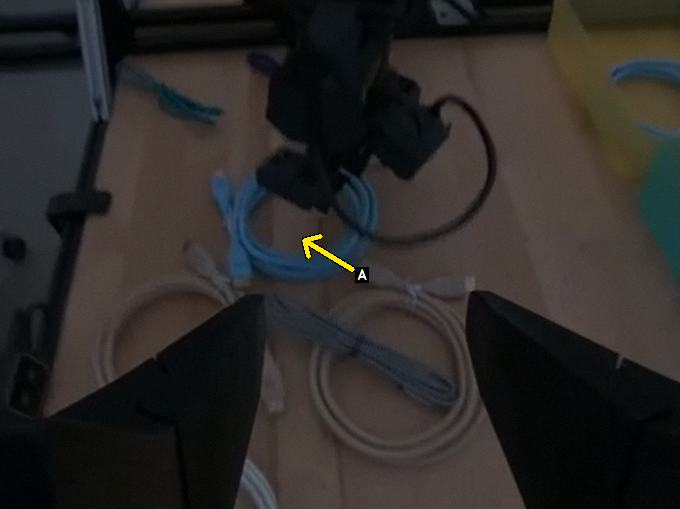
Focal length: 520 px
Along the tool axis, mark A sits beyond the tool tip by 35.7 cm.
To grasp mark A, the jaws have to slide left.
